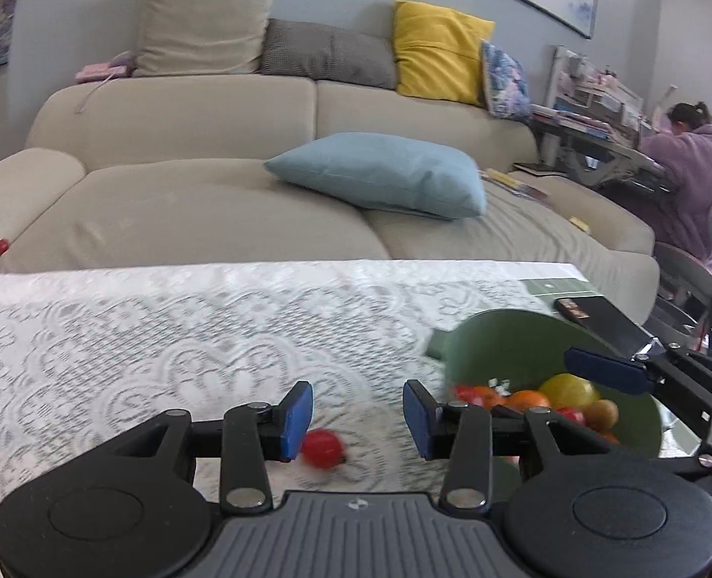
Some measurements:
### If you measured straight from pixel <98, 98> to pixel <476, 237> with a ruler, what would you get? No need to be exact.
1176 mm

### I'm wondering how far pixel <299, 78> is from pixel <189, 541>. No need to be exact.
1305 mm

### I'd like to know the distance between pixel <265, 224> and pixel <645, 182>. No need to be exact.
1686 mm

